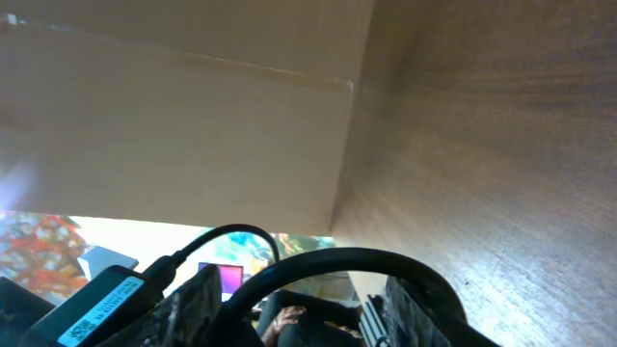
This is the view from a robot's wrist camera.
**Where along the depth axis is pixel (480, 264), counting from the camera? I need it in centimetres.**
30.0

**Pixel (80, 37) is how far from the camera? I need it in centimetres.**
64.7

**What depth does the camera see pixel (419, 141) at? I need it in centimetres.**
44.1

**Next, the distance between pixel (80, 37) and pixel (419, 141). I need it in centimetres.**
70.6

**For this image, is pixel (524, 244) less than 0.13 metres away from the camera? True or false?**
False.

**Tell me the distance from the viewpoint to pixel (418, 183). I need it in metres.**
0.430

